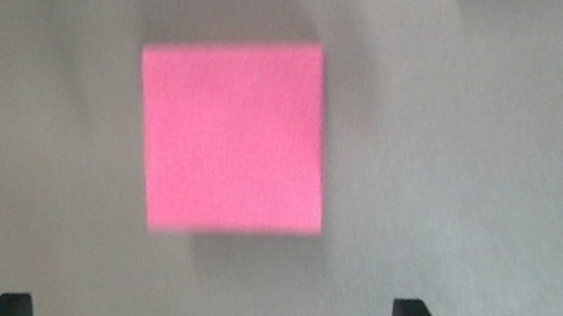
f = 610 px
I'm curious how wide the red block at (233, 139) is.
roughly 2.3 in

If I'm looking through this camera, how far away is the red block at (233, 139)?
roughly 7.8 in

